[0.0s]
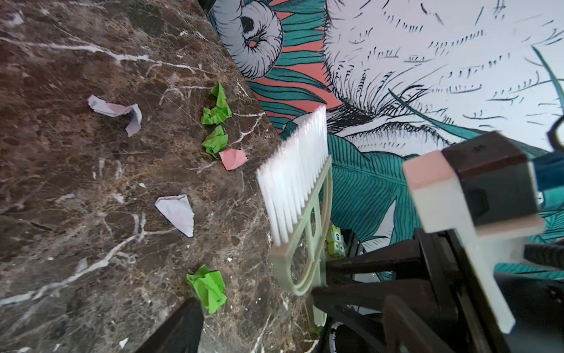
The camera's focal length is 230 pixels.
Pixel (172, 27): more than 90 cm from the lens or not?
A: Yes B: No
B
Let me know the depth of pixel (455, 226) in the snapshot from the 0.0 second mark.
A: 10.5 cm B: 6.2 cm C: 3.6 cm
A
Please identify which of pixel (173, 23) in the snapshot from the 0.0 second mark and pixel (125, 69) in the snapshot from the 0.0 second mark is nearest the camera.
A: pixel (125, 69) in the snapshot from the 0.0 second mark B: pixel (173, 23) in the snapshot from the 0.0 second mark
A
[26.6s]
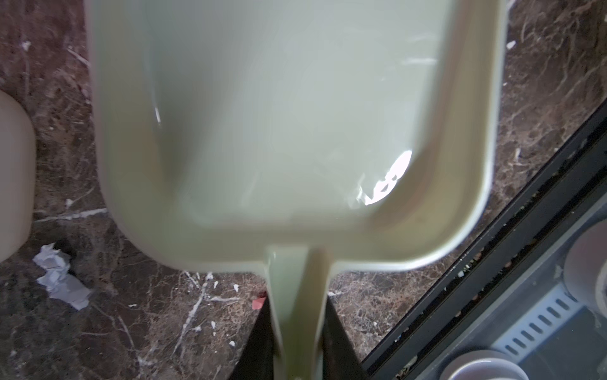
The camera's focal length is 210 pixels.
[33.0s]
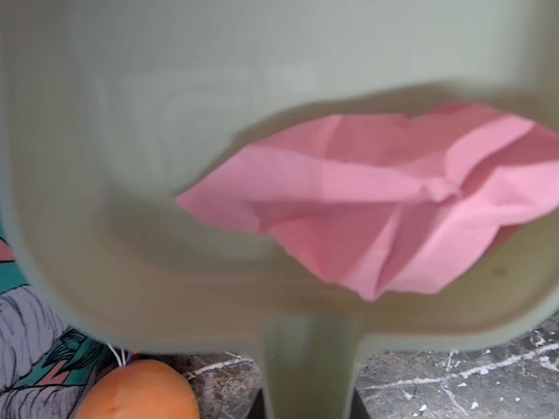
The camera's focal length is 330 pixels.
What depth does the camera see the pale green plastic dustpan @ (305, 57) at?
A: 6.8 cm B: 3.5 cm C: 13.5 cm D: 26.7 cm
A
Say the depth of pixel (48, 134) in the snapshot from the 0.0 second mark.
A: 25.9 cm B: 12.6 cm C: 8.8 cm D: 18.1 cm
A
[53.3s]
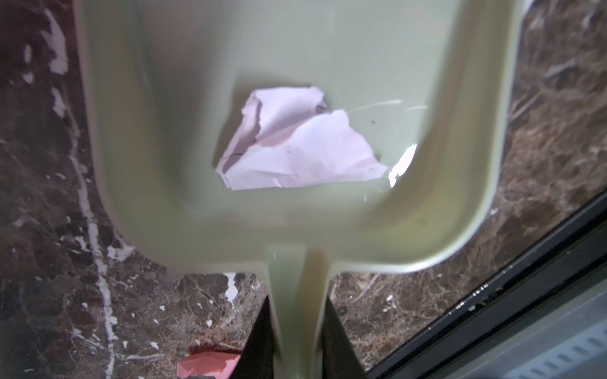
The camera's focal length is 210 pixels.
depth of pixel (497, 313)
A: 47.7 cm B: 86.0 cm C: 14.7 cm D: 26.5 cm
C
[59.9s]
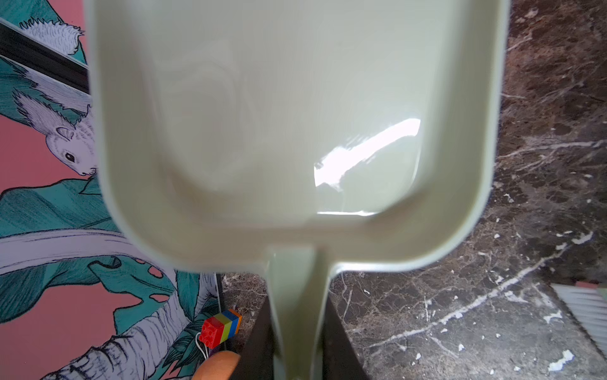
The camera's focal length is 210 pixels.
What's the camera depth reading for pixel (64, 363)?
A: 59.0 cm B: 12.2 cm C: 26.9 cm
C
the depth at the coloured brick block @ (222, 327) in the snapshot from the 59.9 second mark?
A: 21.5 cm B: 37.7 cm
B
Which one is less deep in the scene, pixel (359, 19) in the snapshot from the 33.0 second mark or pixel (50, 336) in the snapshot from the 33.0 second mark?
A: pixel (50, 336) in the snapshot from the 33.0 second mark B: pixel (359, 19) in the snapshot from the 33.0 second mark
B
